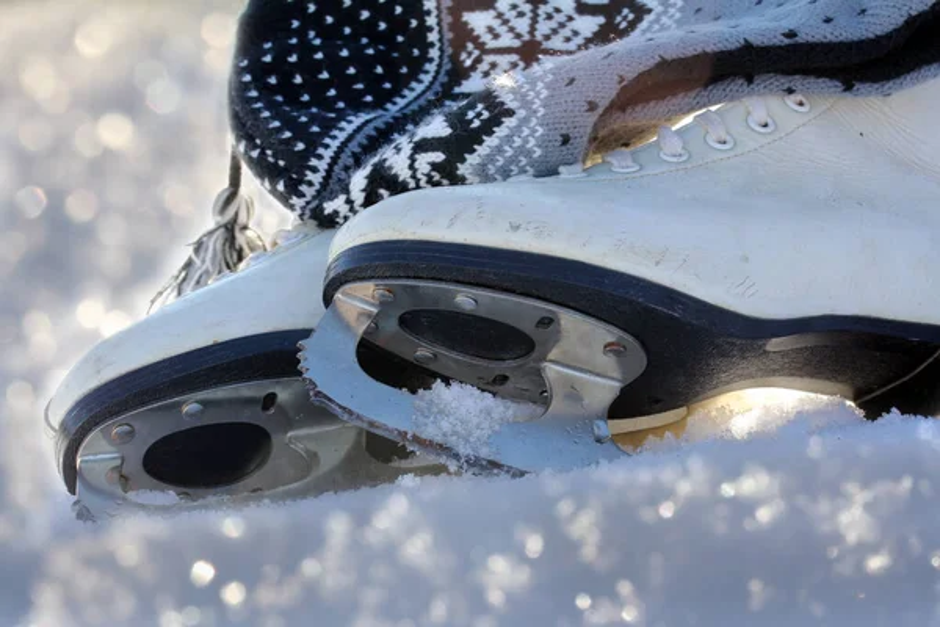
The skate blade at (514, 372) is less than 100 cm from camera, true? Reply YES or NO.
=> YES
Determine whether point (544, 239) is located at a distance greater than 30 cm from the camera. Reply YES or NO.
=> YES
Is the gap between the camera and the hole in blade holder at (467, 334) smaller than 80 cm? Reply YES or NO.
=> YES
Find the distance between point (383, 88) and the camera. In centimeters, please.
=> 67.3
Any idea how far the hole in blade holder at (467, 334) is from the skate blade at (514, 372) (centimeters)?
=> 2.1
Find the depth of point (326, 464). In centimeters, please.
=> 57.3
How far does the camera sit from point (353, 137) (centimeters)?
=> 63.4
